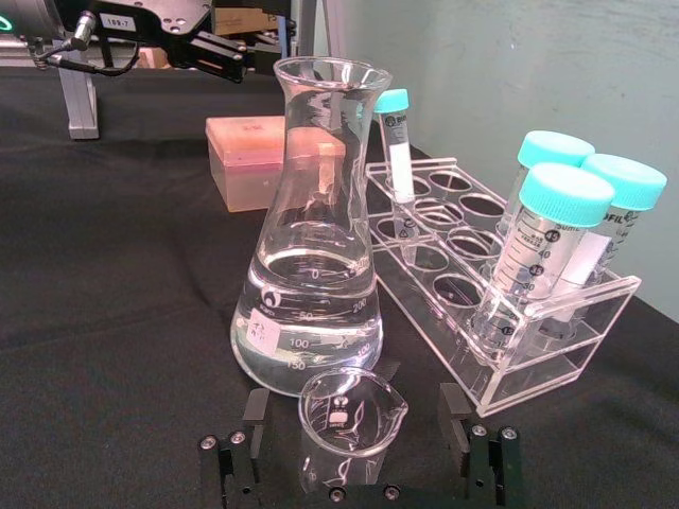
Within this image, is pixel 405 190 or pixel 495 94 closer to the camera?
pixel 405 190

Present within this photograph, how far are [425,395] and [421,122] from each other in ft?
3.170

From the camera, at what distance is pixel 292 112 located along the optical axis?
15.6 centimetres

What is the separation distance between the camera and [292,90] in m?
0.149

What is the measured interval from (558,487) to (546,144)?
16.3 centimetres

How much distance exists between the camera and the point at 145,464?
6.99 inches

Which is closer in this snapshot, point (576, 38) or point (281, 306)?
point (281, 306)

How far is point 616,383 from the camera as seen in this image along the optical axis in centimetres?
24.7

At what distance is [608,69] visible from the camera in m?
0.643

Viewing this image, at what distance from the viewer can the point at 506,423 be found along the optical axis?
217mm

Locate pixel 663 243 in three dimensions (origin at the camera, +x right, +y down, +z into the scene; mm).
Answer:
(490, -19, 622)

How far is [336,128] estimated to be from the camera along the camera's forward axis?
6.12 inches

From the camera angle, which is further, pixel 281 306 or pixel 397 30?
pixel 397 30

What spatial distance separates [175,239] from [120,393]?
0.137 metres

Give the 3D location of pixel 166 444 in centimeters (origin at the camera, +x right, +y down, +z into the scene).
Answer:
(-7.7, 8.5, 18.5)

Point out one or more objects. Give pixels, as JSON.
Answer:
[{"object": "small glass beaker", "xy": [350, 425]}, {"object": "clear rack", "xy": [530, 351]}, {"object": "conical glass flask", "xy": [313, 287]}]

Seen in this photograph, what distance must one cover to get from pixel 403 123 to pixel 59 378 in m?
0.237

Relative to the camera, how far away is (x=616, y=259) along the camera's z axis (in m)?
0.692
